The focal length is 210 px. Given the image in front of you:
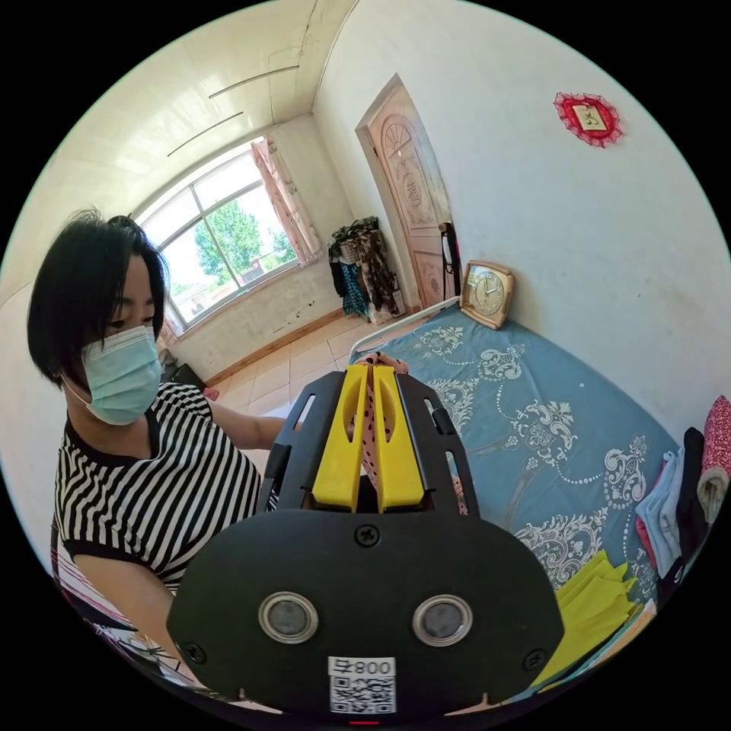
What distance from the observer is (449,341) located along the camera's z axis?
3.377 ft

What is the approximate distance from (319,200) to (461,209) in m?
2.19

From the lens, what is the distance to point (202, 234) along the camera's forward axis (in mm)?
2159

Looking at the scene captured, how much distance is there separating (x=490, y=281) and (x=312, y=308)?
8.077 feet

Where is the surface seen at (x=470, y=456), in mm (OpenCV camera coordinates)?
(326, 252, 573)

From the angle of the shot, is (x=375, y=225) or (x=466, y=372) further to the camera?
(x=375, y=225)

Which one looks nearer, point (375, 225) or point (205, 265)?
point (375, 225)

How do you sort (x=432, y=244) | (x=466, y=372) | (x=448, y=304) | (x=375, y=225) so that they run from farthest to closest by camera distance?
(x=375, y=225) > (x=432, y=244) > (x=448, y=304) > (x=466, y=372)

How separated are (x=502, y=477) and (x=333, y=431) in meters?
0.64

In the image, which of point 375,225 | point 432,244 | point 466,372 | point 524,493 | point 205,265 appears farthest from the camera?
point 205,265

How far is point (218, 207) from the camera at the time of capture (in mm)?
2038

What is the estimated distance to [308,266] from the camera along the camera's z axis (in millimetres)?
2598

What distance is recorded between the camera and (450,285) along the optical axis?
1349mm

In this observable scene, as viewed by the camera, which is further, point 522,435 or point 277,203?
point 277,203

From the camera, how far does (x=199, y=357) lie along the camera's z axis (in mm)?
2768

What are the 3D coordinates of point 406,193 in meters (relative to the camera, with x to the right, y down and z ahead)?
(0.345, -1.432, 1.335)

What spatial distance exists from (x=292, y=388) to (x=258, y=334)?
1319 millimetres

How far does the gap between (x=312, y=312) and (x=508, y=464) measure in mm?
2929

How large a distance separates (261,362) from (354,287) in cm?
176.3

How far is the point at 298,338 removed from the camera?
307.7cm

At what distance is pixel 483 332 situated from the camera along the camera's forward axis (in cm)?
98.9

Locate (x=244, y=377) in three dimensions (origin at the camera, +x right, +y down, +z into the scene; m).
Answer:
(-1.720, 0.059, 2.809)

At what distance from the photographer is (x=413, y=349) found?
108.0 cm
